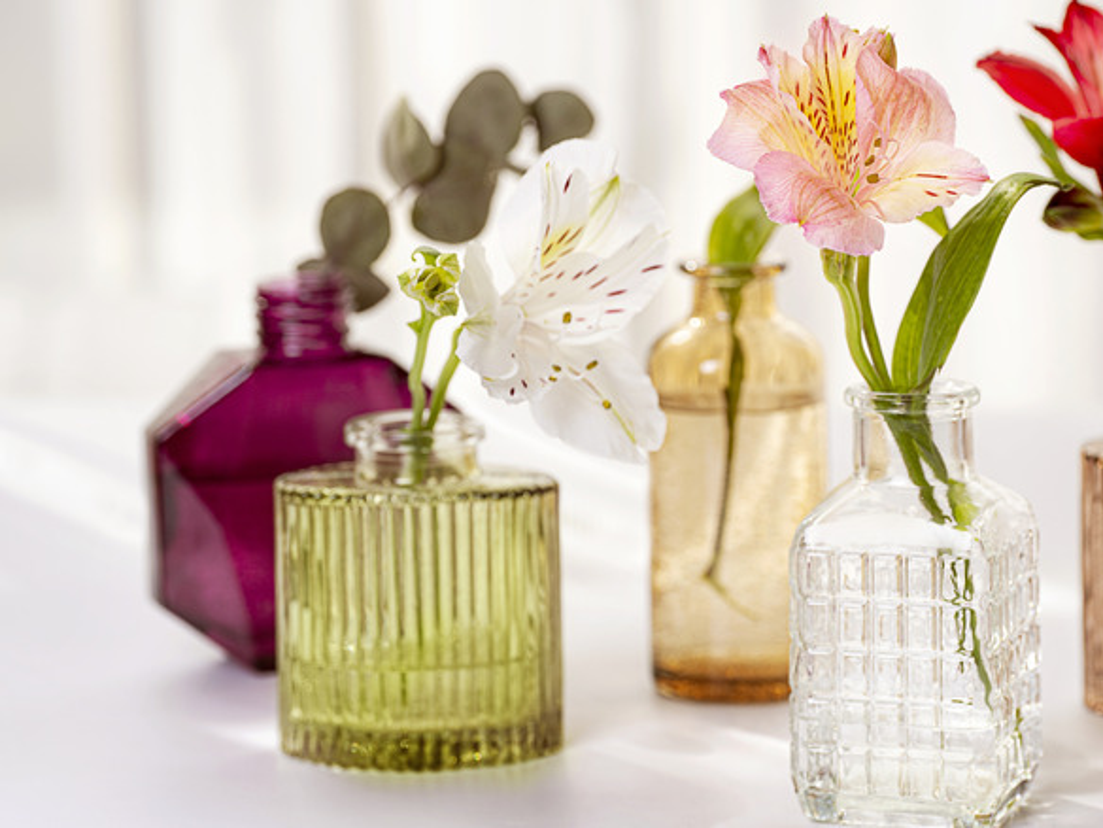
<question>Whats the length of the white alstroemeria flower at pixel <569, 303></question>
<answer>Around 7.2 cm</answer>
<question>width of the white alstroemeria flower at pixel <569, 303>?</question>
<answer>Around 4.5 cm</answer>
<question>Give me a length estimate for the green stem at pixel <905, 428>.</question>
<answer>Around 10.8 cm</answer>
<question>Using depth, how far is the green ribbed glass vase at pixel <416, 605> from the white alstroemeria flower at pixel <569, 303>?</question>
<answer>Around 8.3 cm</answer>
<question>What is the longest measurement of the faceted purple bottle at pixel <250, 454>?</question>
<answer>Around 10.3 cm</answer>
